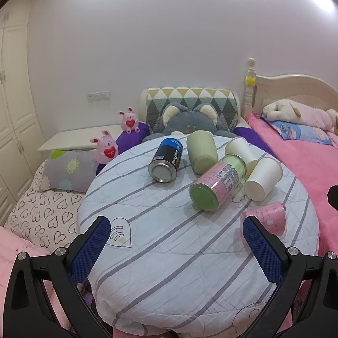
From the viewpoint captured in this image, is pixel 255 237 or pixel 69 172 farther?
pixel 69 172

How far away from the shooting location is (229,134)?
0.94 metres

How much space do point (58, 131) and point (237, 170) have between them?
5.951 ft

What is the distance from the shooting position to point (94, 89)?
1.17 metres

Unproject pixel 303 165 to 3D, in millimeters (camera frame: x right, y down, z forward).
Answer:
(698, -19, 620)

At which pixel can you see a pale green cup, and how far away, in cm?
(202, 152), 35.8 cm

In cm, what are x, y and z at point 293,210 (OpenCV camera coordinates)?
(26.5, 8.8, 25.8)

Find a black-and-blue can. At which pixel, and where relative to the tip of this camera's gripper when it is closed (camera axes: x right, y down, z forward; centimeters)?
(166,163), offset (-1.0, -4.9, 20.2)

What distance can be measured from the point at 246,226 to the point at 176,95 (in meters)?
1.11

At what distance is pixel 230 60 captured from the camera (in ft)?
3.15

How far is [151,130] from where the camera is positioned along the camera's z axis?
110.7 cm

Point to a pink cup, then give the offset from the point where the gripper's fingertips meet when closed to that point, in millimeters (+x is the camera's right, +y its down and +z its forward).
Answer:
(270, 217), offset (145, 35, 65)

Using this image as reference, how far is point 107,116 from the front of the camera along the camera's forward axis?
1.33 m

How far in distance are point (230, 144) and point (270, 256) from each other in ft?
1.19

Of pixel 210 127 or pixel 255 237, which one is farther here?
pixel 210 127

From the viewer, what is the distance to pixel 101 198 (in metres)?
0.32

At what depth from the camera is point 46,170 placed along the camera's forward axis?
0.97m

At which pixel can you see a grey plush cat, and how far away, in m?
(190,124), 0.960 m

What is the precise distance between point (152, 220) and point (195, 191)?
9.3cm

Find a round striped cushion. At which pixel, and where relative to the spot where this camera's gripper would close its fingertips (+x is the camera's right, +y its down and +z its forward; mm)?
(179, 247), offset (11, 87, 101)

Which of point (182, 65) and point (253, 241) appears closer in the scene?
point (253, 241)

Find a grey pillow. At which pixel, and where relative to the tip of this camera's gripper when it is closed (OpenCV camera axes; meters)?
(70, 169), offset (-0.671, -0.036, 0.806)

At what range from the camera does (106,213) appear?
0.942ft
